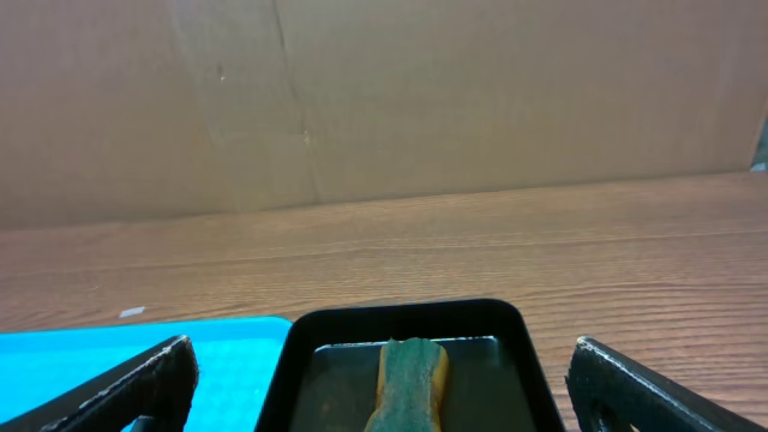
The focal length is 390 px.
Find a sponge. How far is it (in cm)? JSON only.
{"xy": [414, 359], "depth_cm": 29.6}
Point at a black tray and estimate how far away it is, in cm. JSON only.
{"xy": [321, 396], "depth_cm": 30.7}
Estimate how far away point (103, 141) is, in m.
0.638
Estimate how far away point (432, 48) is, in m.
0.540
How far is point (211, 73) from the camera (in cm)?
57.5
